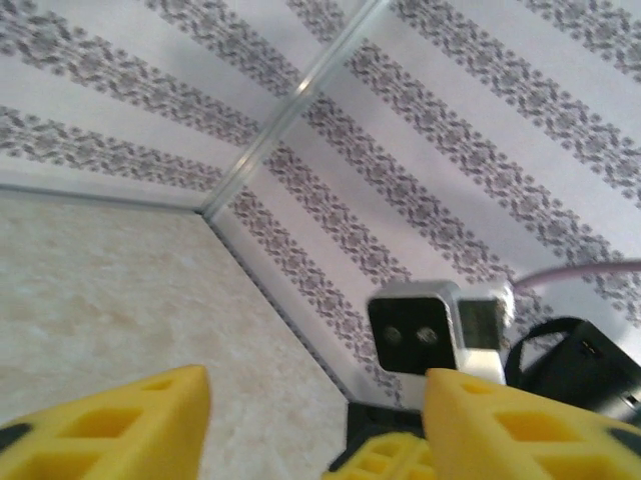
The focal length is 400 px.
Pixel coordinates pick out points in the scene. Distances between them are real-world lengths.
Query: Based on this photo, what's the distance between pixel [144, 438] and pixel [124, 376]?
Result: 446 millimetres
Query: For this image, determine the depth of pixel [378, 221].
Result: 786 millimetres
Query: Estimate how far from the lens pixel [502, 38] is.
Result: 692 millimetres
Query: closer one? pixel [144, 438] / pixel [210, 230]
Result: Pixel [144, 438]
